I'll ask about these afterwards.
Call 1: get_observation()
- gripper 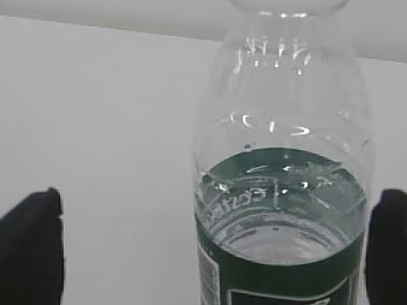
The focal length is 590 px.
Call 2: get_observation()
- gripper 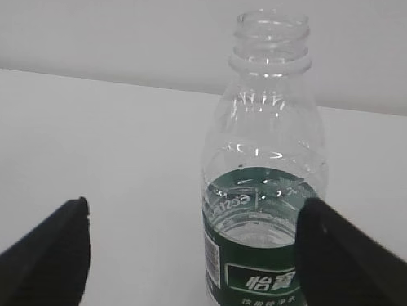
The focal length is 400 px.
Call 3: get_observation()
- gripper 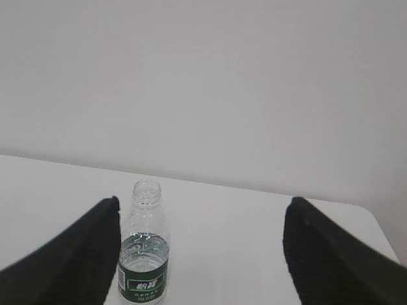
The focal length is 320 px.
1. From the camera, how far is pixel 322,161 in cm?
Its depth is about 62 cm.
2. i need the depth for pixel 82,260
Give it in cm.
About 9 cm from the camera.
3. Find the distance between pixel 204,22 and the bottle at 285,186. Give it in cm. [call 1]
About 34 cm apart.
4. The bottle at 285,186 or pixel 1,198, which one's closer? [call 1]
The bottle at 285,186 is closest.
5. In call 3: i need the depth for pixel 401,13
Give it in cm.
Depth: 47 cm.
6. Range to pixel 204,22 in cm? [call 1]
Somewhere near 50 cm.
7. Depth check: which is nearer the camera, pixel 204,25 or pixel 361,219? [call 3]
Pixel 204,25, it seems.
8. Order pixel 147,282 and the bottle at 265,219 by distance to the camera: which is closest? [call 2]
I'd say the bottle at 265,219.
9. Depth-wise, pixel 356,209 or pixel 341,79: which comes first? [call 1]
Pixel 356,209 is nearer.
